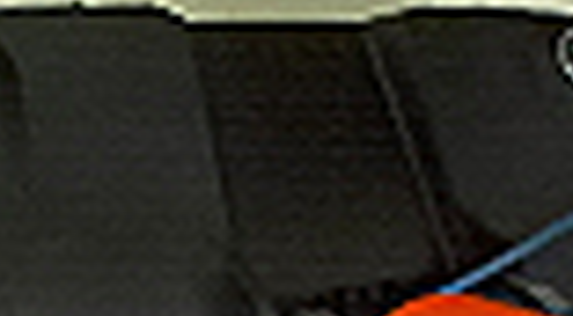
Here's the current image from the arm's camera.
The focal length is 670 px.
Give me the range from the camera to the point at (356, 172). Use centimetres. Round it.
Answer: 54
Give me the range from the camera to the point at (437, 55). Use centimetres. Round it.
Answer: 57
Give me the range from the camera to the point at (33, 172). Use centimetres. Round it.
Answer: 42
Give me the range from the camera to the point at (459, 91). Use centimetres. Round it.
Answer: 56
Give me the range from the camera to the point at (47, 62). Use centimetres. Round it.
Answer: 44
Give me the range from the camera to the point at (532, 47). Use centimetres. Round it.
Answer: 61
